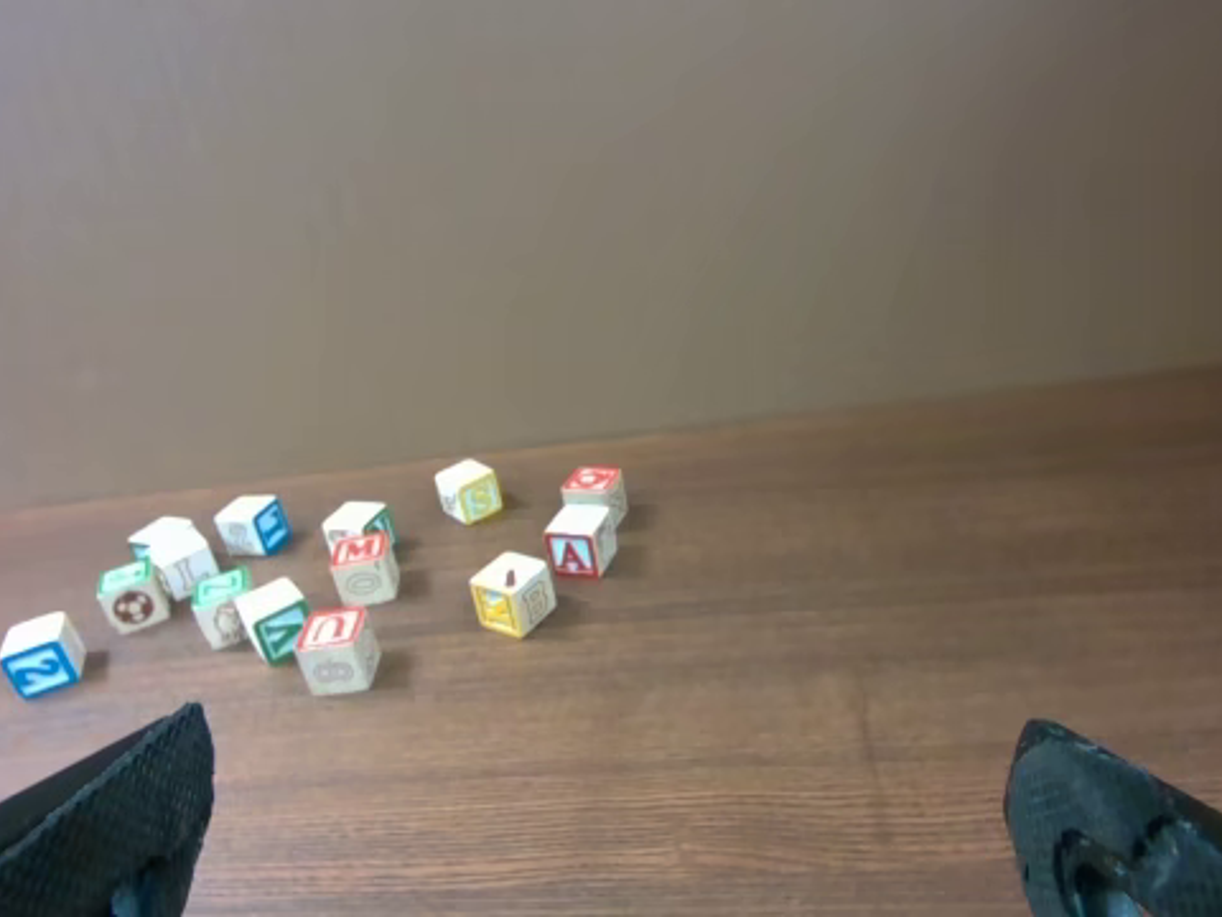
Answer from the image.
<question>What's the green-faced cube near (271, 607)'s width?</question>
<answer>Roughly 3.1 cm.</answer>
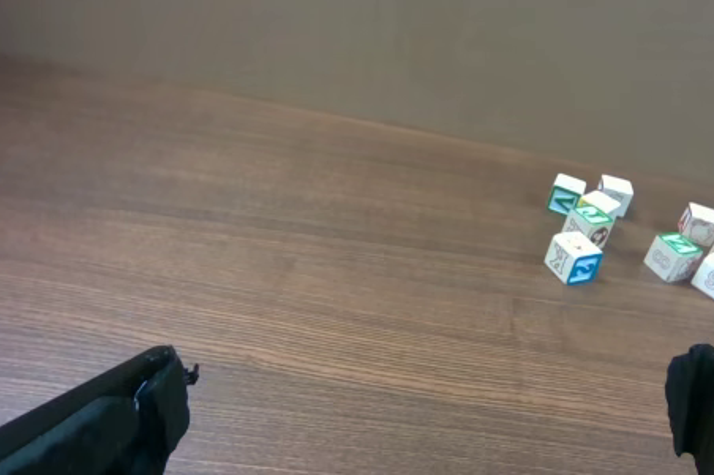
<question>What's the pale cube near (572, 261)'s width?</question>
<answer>Roughly 4.7 cm.</answer>
